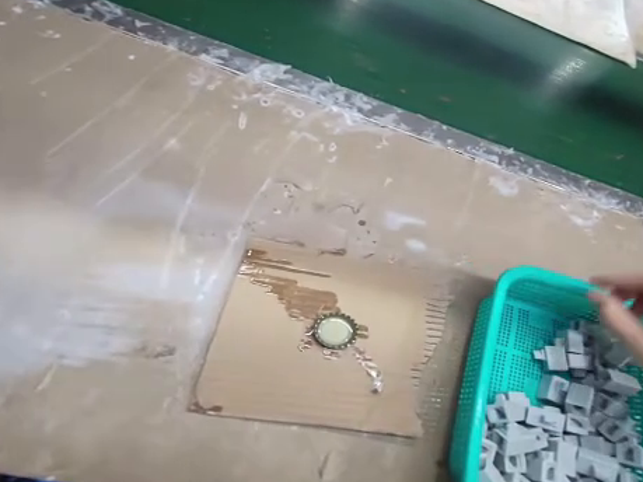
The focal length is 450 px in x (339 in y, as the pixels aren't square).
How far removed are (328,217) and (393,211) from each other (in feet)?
0.195

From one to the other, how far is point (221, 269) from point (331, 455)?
172 millimetres

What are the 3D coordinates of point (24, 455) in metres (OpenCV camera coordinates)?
(-0.153, 0.147, 0.257)

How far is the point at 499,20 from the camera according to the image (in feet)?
1.900

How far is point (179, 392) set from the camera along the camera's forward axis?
285 millimetres

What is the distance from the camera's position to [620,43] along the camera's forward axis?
0.655m

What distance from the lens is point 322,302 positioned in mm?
324

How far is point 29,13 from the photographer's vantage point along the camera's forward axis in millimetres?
377

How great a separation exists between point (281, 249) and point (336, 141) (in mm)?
151

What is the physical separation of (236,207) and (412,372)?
0.205 meters

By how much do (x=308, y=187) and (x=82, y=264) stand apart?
176mm

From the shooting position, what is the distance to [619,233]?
451 mm

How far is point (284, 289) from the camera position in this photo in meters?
0.324

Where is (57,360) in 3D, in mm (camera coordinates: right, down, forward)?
(-151, 90, 278)

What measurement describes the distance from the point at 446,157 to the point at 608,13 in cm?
63.1

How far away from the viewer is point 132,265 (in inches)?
12.35

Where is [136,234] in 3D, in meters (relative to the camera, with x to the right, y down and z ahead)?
(-0.128, -0.007, 0.323)

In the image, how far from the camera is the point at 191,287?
0.316 meters
